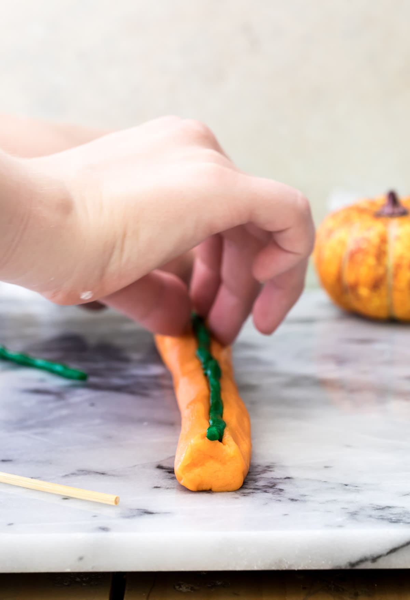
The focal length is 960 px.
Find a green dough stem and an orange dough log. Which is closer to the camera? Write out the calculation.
Green dough stem: at (211, 377), depth: about 38.3 cm
Orange dough log: at (196, 419), depth: about 34.5 cm
Depths: 34.5 < 38.3
Closer: orange dough log
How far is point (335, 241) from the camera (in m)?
0.552
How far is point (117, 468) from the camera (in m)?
0.344
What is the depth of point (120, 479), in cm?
33.6
